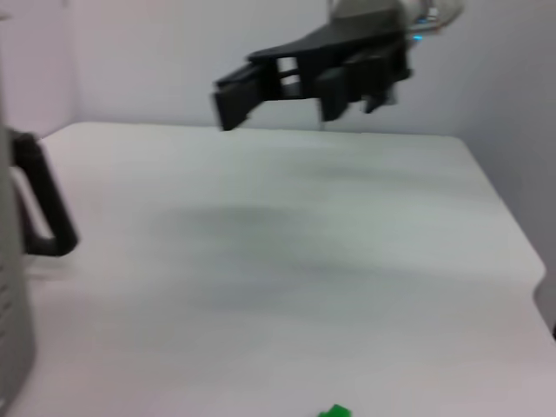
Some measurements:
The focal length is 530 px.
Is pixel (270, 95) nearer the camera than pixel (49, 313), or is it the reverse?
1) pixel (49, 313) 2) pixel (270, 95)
2)
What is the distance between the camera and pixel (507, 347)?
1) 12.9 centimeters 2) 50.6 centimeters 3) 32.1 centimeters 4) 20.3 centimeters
3)
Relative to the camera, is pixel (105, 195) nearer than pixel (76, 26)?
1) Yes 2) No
1)
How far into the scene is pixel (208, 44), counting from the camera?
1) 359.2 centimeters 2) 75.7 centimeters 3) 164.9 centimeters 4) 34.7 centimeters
2)
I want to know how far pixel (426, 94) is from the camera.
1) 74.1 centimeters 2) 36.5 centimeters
1)
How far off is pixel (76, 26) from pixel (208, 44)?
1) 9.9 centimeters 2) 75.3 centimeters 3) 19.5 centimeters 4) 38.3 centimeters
3)
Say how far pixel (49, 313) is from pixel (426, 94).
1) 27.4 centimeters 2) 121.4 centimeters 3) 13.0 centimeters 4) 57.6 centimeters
4)
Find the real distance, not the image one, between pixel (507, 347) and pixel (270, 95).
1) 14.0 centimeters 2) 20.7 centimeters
2)
